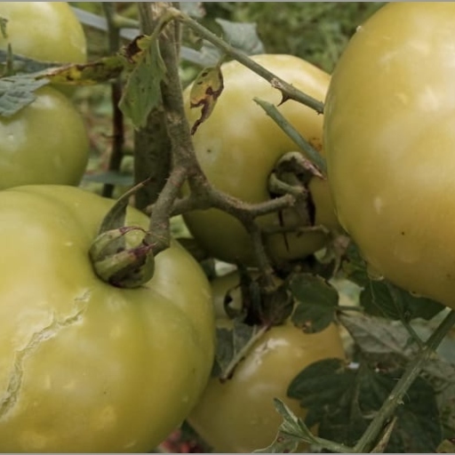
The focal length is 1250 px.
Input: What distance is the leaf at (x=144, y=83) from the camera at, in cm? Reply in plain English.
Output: Seen from the camera, the leaf at (x=144, y=83) lies at a depth of 34.1 cm.
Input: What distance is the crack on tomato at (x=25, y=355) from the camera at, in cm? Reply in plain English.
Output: Seen from the camera, the crack on tomato at (x=25, y=355) lies at a depth of 31.9 cm.
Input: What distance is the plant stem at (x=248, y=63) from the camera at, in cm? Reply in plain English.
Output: Seen from the camera, the plant stem at (x=248, y=63) lies at a depth of 34.3 cm.
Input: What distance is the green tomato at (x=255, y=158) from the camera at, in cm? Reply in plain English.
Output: Seen from the camera, the green tomato at (x=255, y=158) lies at a depth of 39.0 cm.
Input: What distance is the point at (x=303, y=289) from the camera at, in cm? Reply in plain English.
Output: Seen from the camera, the point at (x=303, y=289) lies at a depth of 39.5 cm.
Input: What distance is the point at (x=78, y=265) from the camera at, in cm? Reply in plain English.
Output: Seen from the camera, the point at (x=78, y=265) lies at a depth of 33.7 cm.
